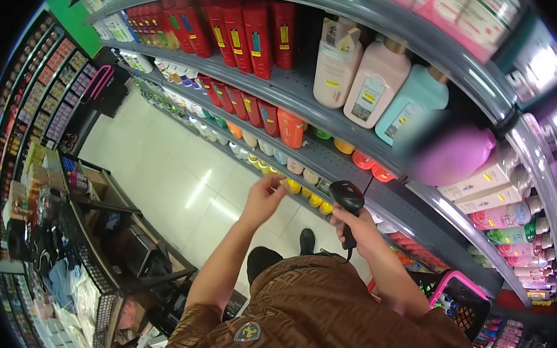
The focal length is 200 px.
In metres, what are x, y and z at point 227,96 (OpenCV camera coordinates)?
(-0.183, -0.283, 0.667)

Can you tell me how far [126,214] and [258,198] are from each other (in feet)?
4.901

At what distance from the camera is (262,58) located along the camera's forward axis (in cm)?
38.5

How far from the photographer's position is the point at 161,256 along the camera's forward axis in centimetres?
121.1

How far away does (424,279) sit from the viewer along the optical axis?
2.060 feet

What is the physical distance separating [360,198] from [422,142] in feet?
0.586

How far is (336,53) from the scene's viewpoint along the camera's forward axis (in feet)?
0.861

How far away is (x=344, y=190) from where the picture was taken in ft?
1.356

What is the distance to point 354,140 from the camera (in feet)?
1.337

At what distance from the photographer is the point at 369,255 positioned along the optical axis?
0.358m

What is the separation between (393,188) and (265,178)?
19.98 inches

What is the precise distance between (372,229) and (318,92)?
0.304 m

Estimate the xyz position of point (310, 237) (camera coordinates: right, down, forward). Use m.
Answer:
(0.224, 0.451, 1.360)

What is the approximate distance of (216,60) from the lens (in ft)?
1.569

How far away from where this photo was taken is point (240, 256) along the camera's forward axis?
40.8cm

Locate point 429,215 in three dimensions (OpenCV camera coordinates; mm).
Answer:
(609, 153, 623)
